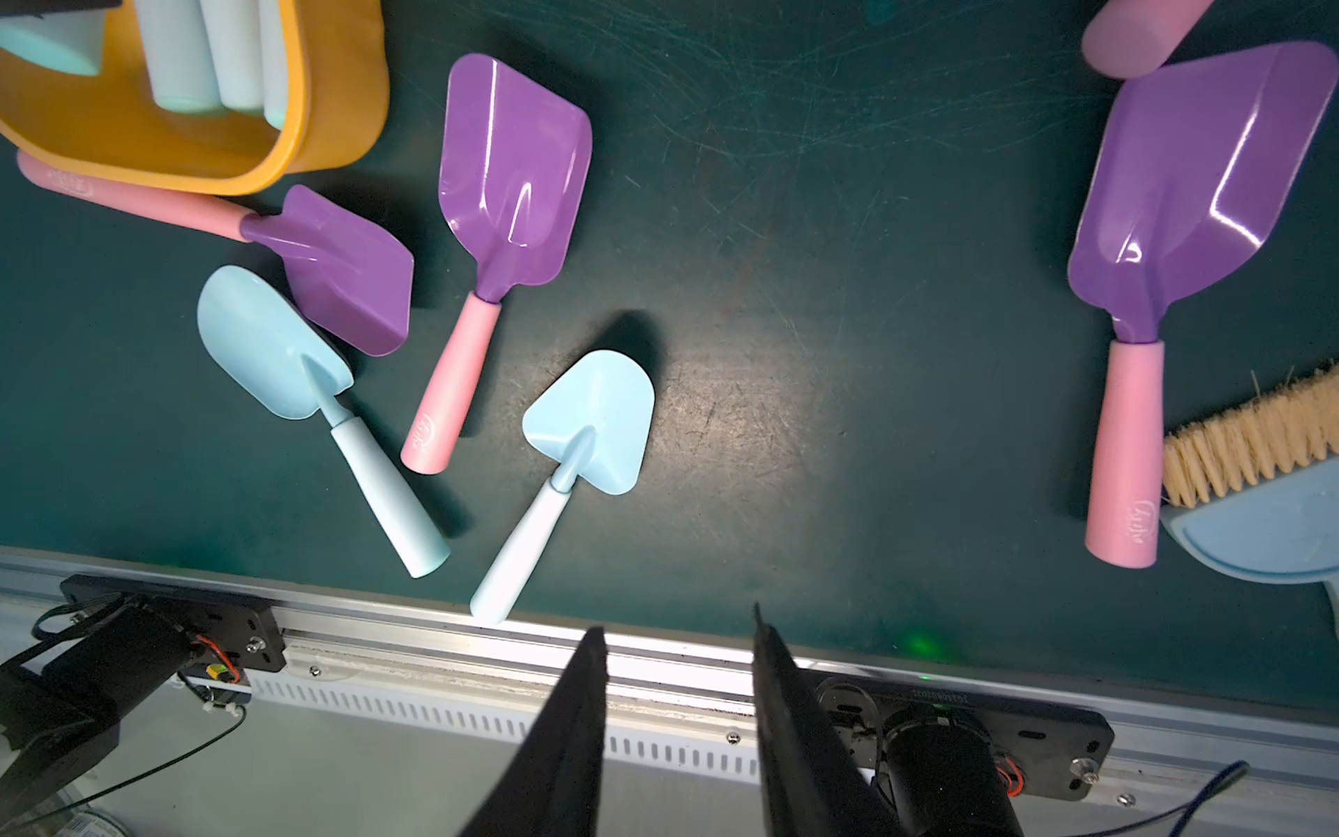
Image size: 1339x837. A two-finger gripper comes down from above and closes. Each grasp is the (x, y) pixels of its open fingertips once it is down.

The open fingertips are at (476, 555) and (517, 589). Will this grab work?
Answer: No

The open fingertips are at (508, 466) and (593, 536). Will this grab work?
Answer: Yes

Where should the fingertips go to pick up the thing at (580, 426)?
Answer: [[522, 474], [587, 516]]

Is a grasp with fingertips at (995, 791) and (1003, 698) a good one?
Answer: No

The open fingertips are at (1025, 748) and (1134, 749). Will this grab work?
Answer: Yes

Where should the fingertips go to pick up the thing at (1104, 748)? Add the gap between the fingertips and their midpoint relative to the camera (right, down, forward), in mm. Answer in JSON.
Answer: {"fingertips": [[1038, 751], [1117, 755]], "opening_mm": 44, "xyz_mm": [263, 214, 303]}

